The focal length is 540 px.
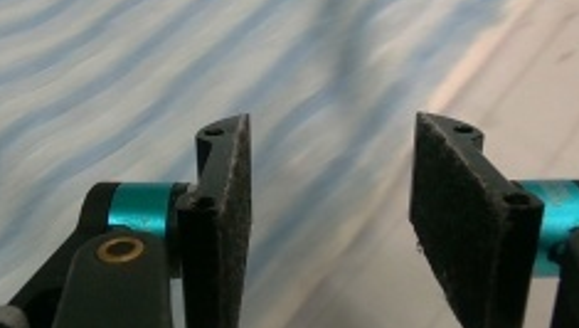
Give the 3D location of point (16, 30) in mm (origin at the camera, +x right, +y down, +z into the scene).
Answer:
(-89, -44, 171)

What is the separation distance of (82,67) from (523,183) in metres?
0.131

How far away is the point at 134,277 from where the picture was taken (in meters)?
0.062

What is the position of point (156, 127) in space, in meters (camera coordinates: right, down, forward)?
(-0.037, -0.010, 0.149)

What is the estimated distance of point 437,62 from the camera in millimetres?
153

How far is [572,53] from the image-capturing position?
0.152 metres

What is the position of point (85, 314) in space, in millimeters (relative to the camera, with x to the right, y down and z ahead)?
(-22, 16, 57)

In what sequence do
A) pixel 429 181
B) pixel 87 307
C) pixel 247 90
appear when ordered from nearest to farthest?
pixel 87 307
pixel 429 181
pixel 247 90

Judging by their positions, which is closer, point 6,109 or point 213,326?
point 213,326

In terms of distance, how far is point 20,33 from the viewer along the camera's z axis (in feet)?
0.558

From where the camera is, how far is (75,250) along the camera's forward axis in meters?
0.072

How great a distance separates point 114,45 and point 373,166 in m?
0.089

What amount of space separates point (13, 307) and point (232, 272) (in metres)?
0.030

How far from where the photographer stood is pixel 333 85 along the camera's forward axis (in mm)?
152

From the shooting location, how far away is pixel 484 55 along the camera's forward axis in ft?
0.504

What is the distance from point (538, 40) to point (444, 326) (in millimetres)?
88

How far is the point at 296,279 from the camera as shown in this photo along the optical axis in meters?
0.127

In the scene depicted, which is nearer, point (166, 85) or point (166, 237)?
point (166, 237)

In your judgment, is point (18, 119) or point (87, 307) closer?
point (87, 307)

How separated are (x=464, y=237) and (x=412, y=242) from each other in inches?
1.91

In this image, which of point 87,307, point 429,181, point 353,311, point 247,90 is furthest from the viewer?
point 247,90

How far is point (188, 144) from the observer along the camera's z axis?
146mm

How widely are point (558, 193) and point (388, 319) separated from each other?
0.055m
